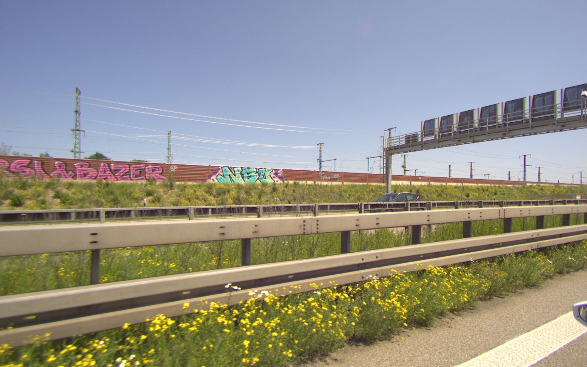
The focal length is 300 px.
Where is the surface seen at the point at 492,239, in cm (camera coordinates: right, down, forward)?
(314, 82, 481)

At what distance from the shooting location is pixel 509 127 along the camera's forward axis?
23.3m

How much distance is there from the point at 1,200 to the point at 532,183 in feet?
297

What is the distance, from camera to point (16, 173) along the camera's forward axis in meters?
27.2

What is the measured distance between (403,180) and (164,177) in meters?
38.5

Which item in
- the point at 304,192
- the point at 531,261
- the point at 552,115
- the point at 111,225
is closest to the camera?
the point at 111,225

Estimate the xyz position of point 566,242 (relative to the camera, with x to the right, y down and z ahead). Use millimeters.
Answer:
(6044, 1205, 6718)

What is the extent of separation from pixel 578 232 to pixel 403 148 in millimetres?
26554

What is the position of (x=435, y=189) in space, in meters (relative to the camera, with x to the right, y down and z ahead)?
(23.93, 0.56, 51.39)

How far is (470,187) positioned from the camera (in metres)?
57.3

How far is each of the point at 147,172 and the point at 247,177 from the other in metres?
11.5

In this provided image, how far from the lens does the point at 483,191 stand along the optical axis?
56.2 meters

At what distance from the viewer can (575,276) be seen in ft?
16.4

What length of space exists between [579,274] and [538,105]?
2301 cm

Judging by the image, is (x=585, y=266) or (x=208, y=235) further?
(x=585, y=266)

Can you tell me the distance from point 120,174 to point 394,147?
96.9ft

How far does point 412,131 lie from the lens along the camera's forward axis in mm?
31927

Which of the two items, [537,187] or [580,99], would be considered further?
[537,187]

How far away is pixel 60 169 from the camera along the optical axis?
29359 millimetres

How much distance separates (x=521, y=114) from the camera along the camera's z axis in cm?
2320

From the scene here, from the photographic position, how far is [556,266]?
5.41 metres

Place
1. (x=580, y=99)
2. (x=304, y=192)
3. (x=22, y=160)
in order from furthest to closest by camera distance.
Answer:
(x=304, y=192) → (x=22, y=160) → (x=580, y=99)
